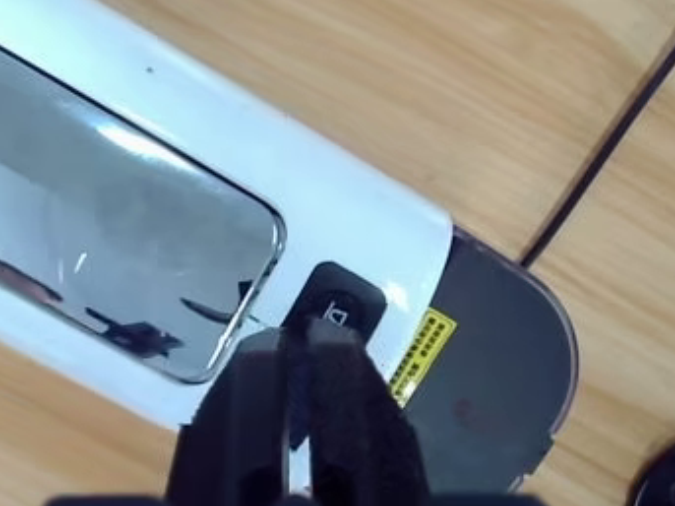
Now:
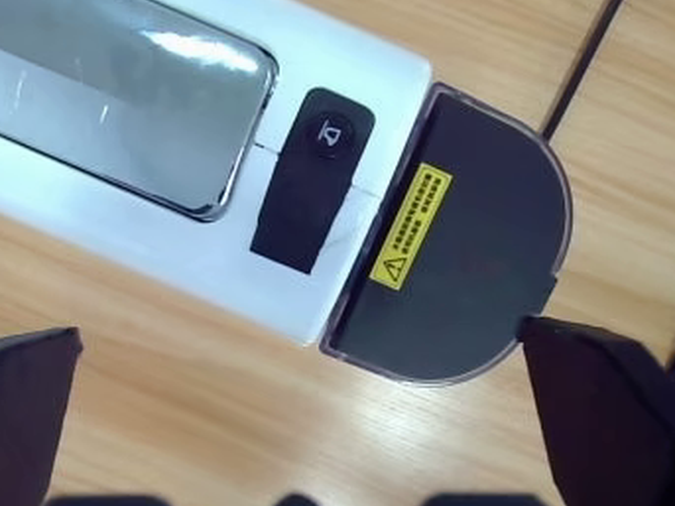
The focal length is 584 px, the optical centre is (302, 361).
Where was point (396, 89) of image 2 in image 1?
[413, 261]
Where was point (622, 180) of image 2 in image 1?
[619, 285]
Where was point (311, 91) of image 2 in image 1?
[320, 265]
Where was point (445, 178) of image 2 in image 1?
[449, 324]
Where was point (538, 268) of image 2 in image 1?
[536, 428]
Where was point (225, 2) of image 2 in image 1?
[235, 144]
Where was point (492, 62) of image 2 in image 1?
[505, 148]
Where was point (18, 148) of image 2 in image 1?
out of view
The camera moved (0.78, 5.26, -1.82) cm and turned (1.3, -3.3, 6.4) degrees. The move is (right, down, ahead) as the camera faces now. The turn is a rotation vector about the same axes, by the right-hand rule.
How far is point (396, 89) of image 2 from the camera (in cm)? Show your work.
In image 1: (413, 261)
Lens distortion: small
With the camera's turn undone = (413, 261) rotated by (-1.3, 3.3, -6.4) degrees = (436, 260)
Shift in y = 260 - 89 = 171 px
Pixels from centre = 260 - 361 = -101 px
Depth = (focal length * move down - pixels from centre * move ahead) / shift = (584 * 5.26 - (-101) * (-1.82)) / 171 = (3071.84 - 183.82) / 171 = 2888.02 / 171 = 16.9 cm
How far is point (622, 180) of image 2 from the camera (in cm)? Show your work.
In image 1: (619, 285)
Lens distortion: small
With the camera's turn undone = (619, 285) rotated by (-1.3, 3.3, -6.4) degrees = (653, 258)
Shift in y = 258 - 180 = 78 px
Pixels from centre = 258 - 361 = -103 px
Depth = (focal length * move down - pixels from centre * move ahead) / shift = (584 * 5.26 - (-103) * (-1.82)) / 78 = (3071.84 - 187.46) / 78 = 2884.38 / 78 = 37.0 cm
